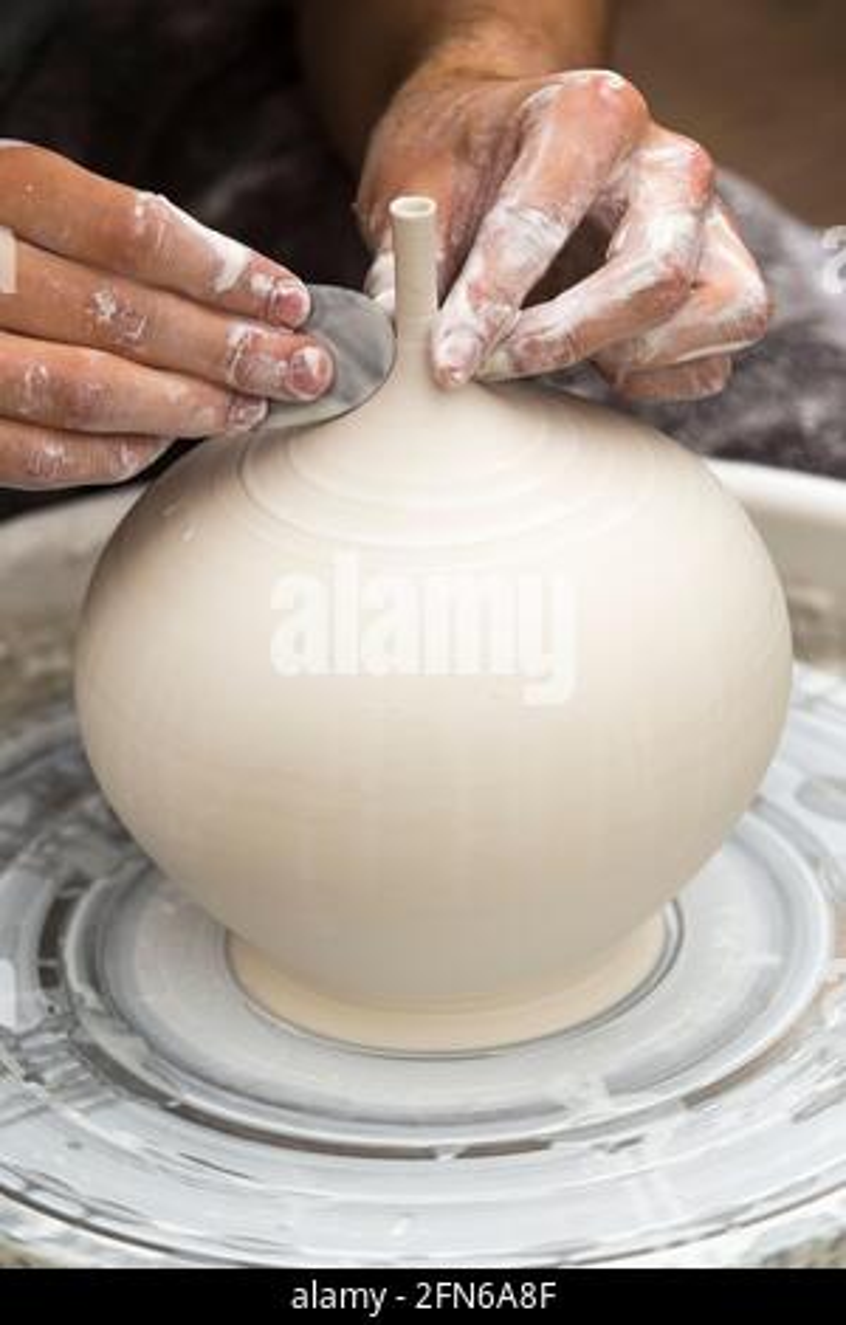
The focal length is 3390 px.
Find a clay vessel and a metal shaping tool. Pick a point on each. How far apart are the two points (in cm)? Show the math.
Clay vessel: at (432, 692), depth ≈ 88.2 cm
Metal shaping tool: at (348, 350), depth ≈ 91.3 cm
Difference in the image plane ≈ 9.4 cm
Depth difference = 91.3 − 88.2 = 3.1 cm
Straight-line distance = √(difference in the image plane² + depth difference²) = √(9.4² + 3.1²) = 9.9 cm
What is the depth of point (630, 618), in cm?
89.7
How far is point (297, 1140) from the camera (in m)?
0.913
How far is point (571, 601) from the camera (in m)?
0.891
